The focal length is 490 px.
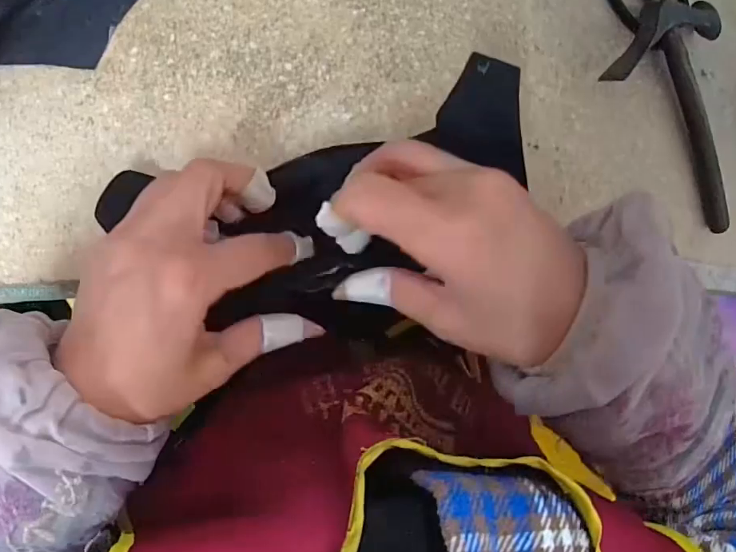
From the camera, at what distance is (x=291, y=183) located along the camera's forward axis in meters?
0.25

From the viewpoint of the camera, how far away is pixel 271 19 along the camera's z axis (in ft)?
0.78

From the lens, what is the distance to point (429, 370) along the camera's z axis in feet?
0.93

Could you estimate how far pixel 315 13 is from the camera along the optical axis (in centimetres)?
24.1

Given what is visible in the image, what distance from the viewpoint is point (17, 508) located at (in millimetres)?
143

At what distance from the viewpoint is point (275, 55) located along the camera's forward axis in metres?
0.24

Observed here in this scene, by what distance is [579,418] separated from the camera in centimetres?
19.8

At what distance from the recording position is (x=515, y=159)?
0.21 meters

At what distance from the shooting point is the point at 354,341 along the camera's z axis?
329mm
